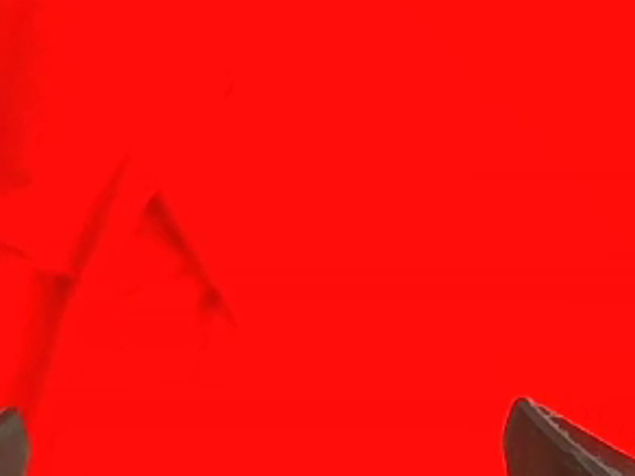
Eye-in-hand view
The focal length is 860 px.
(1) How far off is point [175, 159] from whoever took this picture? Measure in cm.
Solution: 30.1 cm
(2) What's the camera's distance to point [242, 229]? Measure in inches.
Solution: 12.5 in
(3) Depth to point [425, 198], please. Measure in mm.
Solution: 363 mm
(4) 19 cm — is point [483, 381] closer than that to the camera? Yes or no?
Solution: No
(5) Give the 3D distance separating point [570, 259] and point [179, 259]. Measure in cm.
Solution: 20.4 cm
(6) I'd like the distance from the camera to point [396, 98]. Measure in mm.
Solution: 351 mm
